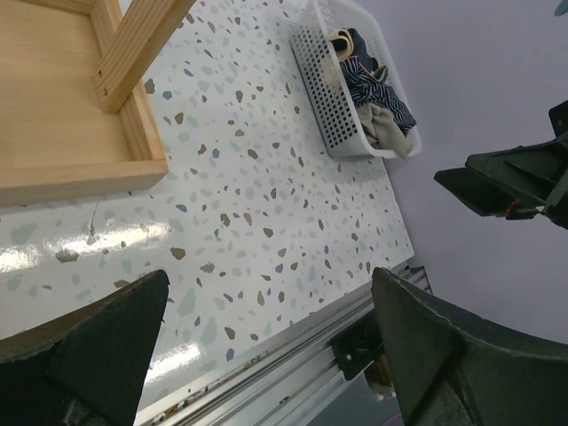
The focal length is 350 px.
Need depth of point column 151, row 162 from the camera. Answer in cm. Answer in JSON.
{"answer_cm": 36.5}
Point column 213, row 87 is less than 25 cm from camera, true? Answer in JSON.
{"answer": false}
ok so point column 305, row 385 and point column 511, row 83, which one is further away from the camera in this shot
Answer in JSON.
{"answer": "point column 511, row 83"}
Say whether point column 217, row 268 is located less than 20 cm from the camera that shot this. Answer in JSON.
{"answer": false}
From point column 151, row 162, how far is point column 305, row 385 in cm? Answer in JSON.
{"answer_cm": 36.6}
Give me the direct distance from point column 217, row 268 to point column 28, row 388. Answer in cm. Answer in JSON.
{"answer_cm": 38.6}
